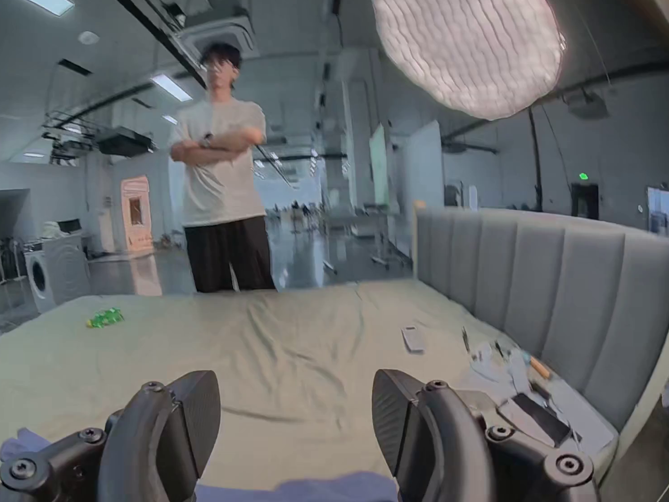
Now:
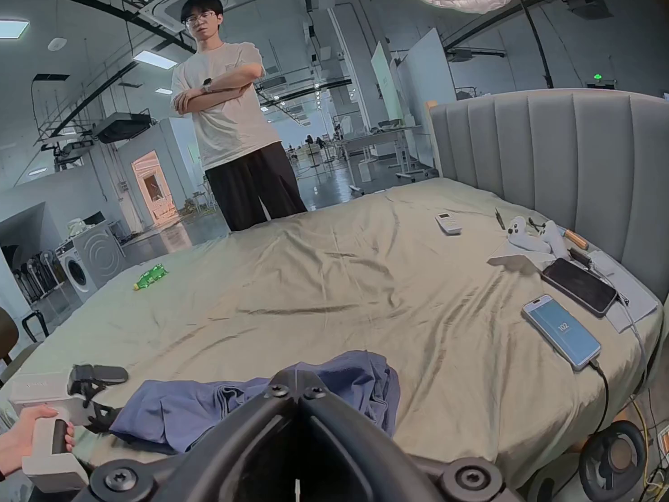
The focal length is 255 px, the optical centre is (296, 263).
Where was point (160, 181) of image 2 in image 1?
[144, 207]
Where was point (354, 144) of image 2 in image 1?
[336, 220]
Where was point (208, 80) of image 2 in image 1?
[208, 134]
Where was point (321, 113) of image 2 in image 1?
[313, 180]
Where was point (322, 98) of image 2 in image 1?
[316, 167]
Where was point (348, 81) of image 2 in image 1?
[344, 156]
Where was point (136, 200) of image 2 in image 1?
[115, 220]
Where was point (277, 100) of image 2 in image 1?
[274, 158]
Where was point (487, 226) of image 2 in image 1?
[452, 346]
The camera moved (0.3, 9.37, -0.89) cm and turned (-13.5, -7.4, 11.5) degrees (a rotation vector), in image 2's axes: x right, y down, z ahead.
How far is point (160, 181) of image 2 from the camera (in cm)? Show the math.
Same point in image 1: (144, 207)
Lens distortion: too large to triangulate
Depth by eye ≈ 683.9 cm
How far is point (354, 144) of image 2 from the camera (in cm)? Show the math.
Same point in image 1: (336, 220)
Lens distortion: too large to triangulate
Depth by eye ≈ 303.9 cm
